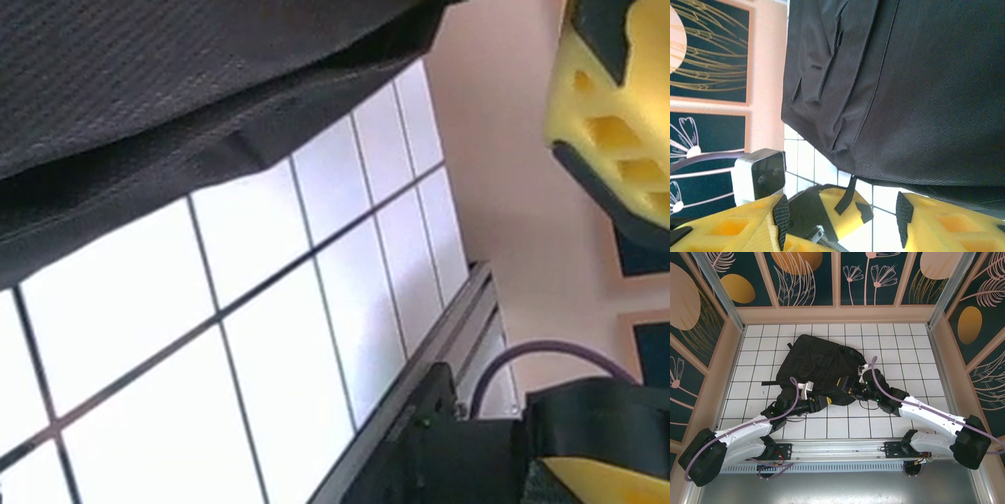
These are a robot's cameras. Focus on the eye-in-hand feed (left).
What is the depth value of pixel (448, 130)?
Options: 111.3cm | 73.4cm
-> 73.4cm
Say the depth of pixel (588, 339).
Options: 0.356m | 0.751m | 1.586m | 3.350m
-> 0.751m
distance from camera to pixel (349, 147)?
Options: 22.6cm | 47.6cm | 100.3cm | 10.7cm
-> 47.6cm
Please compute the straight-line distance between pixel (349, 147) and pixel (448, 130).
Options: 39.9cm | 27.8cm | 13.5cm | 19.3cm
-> 27.8cm
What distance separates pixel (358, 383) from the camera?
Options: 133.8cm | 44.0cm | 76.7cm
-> 44.0cm
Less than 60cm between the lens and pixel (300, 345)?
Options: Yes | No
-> Yes
